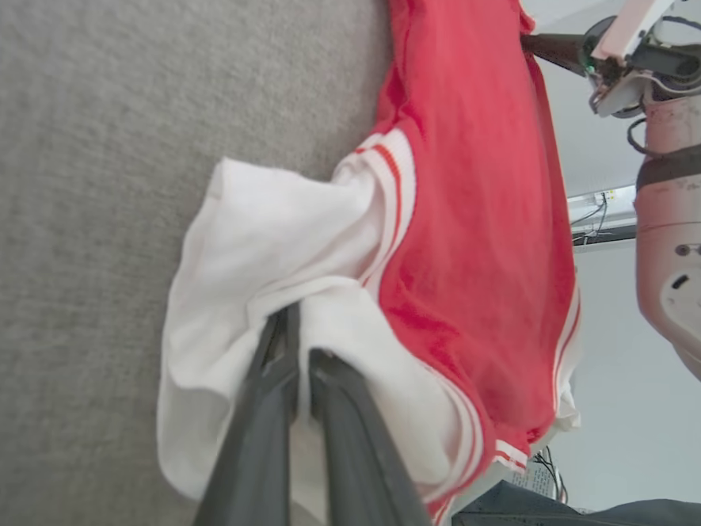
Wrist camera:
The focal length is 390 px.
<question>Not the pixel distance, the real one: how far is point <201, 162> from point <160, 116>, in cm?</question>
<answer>It comes to 1.4 centimetres.</answer>
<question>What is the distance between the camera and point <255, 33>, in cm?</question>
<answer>Around 10.3 centimetres.</answer>
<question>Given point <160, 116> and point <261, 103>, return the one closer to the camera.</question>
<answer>It's point <160, 116>.</answer>
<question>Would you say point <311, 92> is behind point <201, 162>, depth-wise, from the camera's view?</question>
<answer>Yes.</answer>
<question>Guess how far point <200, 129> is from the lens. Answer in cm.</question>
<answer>About 9.1 centimetres from the camera.</answer>
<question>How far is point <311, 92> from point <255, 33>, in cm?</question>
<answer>approx 2.4 centimetres</answer>
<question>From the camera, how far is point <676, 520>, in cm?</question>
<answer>I'd say 63.6 centimetres.</answer>
